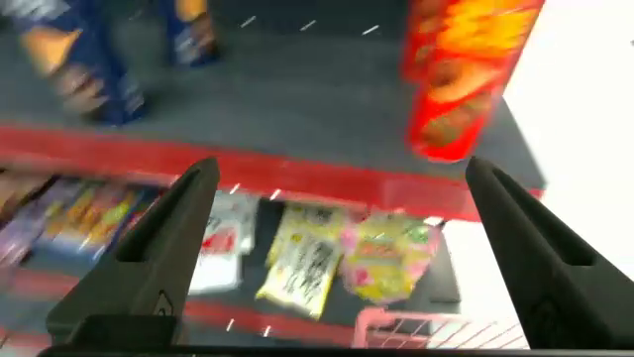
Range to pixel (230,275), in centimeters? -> about 64.7 cm
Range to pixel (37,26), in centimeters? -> about 25.3 cm
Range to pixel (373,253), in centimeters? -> about 56.6 cm
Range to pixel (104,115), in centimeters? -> about 31.4 cm
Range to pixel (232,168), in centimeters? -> about 32.1 cm
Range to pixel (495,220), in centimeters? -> about 10.1 cm
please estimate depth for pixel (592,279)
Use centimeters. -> about 7.1 cm
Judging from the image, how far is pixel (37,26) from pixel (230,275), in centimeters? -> about 50.3 cm
